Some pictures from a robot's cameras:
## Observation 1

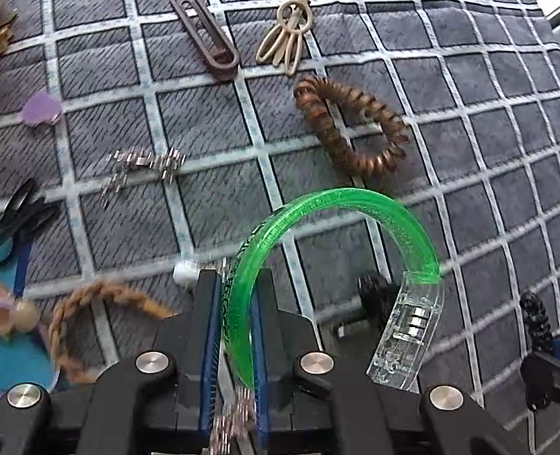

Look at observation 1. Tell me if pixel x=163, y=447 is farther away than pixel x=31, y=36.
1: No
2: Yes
1
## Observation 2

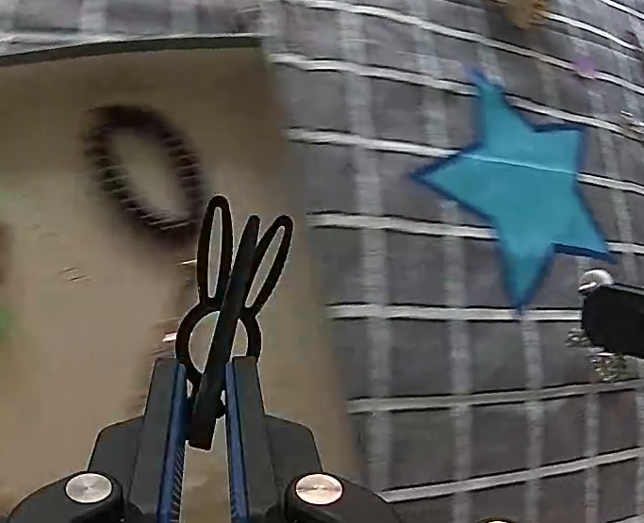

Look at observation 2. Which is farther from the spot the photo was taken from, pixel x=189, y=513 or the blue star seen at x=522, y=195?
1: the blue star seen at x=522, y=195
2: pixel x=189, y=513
1
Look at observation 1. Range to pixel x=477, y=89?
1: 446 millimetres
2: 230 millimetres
2
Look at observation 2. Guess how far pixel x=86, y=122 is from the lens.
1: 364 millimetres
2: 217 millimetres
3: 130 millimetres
2
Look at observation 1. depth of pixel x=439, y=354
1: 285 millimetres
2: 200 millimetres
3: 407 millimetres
2
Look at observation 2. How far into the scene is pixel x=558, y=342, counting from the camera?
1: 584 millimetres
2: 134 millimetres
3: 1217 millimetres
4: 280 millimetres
4
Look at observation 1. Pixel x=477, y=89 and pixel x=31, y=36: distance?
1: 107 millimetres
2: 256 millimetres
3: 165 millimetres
2
